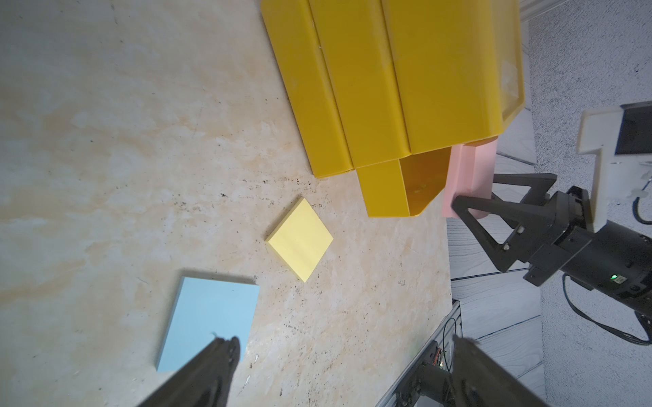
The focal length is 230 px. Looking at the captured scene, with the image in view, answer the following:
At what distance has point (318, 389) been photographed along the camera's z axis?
0.329 metres

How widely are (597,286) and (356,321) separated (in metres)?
0.294

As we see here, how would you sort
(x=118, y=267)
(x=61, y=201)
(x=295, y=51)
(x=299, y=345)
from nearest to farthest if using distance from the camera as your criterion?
1. (x=61, y=201)
2. (x=118, y=267)
3. (x=295, y=51)
4. (x=299, y=345)

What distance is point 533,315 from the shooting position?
2.032 feet

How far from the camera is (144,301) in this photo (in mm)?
195

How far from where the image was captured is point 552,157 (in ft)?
1.839

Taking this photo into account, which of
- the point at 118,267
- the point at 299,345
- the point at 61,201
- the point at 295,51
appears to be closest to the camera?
the point at 61,201

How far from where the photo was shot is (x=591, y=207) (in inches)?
7.27

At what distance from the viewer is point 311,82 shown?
258mm

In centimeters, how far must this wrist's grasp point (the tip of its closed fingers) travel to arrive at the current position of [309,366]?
27.3

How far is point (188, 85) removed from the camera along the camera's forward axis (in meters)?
0.222

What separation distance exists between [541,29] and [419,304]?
2.255ft

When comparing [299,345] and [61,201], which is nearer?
[61,201]

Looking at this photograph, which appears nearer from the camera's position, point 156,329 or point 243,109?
point 156,329

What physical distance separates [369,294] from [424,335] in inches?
11.03

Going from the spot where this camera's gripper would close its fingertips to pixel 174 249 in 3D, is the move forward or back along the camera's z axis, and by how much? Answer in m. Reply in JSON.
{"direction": "forward", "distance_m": 0.116}

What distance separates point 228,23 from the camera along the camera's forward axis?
249 mm

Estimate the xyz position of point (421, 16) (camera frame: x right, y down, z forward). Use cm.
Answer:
(6.9, -13.8, 17.3)

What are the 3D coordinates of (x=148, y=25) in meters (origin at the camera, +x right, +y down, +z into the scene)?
(-0.162, -0.154, 0.202)

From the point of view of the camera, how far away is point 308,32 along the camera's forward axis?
23.7 centimetres

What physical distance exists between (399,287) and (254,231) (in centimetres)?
35.6

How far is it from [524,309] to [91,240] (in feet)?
2.903

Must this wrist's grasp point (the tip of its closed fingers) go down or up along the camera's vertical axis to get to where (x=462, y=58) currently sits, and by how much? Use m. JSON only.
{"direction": "up", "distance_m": 0.156}

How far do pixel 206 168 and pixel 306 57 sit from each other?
154mm

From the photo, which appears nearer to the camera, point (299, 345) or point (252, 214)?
point (252, 214)

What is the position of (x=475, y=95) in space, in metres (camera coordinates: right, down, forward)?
(0.109, -0.081, 0.172)

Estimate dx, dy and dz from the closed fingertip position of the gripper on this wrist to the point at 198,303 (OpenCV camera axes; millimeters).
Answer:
(-127, 33, 122)
